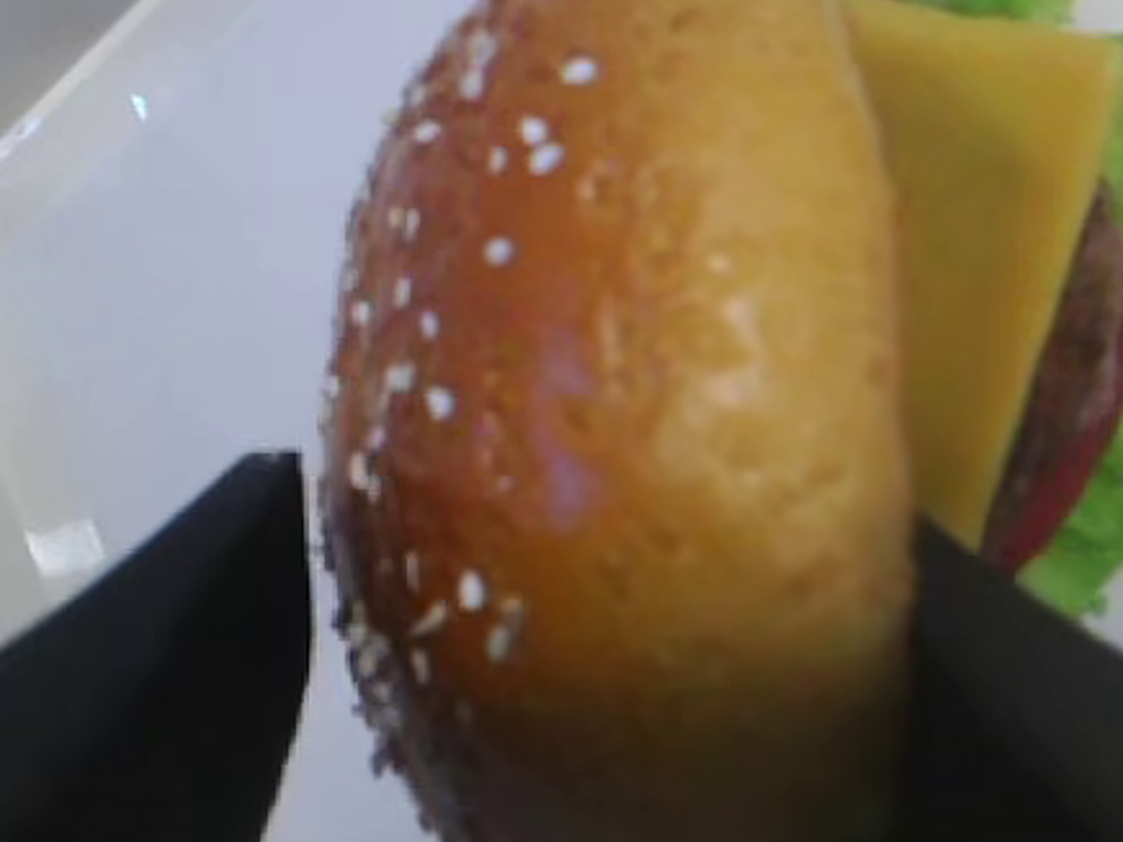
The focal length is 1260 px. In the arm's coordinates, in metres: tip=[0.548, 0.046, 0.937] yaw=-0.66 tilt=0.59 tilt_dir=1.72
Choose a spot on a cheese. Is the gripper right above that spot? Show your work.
Cheese: at (992, 106)
Spot straight below the gripper: (534, 585)
Error right in the picture ~ 0.039 m
Error up in the picture ~ 0.047 m
Picture right, in the arm's axes = (cos(yaw), sin(yaw)) = (cos(-0.66), sin(-0.66)) = (0.790, -0.613)
Picture up, in the arm's axes = (-sin(yaw), cos(yaw)) = (0.613, 0.790)
Move = error right * picture right + error up * picture up = 0.039 * (0.790, -0.613) + 0.047 * (0.613, 0.790) = (0.060, 0.013) m
Target = tip + move = (0.548, 0.046) + (0.060, 0.013) = (0.608, 0.059) m
Distance to move = sqrt(0.060**2 + 0.013**2) = 0.061 m
Lined up (within 0.02 m)? 0.061 >= 0.02, so no
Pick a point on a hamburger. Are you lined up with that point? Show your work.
Hamburger: at (694, 196)
Spot straight below the gripper: (534, 585)
Error right in the picture ~ 0.026 m
Error up in the picture ~ 0.034 m
Picture right, in the arm's axes = (cos(yaw), sin(yaw)) = (cos(-0.66), sin(-0.66)) = (0.790, -0.613)
Picture up, in the arm's axes = (-sin(yaw), cos(yaw)) = (0.613, 0.790)
Move = error right * picture right + error up * picture up = 0.026 * (0.790, -0.613) + 0.034 * (0.613, 0.790) = (0.041, 0.011) m
Target = tip + move = (0.548, 0.046) + (0.041, 0.011) = (0.589, 0.057) m
Distance to move = sqrt(0.041**2 + 0.011**2) = 0.042 m
Lined up (within 0.02 m)? 0.042 >= 0.02, so no
